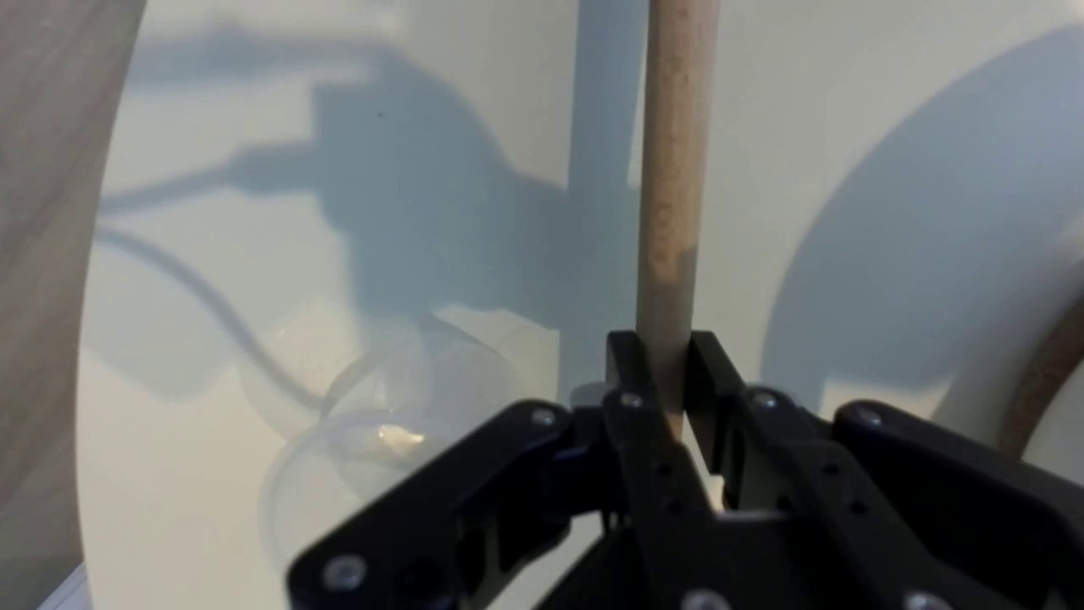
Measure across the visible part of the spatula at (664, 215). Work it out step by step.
Physical size ~ 1.4 cm
Endpoints: (640, 214), (701, 217)
Apparent size = sqrt((701 - 640)**2 + (217 - 214)**2) = 61 px
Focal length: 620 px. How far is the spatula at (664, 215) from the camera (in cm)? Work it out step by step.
Distance from the camera = focal length * physical size / apparent size = 620 * 1.4 / 61 = 14.2 cm
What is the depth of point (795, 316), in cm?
20.0
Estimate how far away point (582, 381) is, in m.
0.21
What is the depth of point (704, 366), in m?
0.15
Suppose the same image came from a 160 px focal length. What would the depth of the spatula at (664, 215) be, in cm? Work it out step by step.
Distance from the camera = focal length * physical size / apparent size = 160 * 1.4 / 61 = 3.7 cm
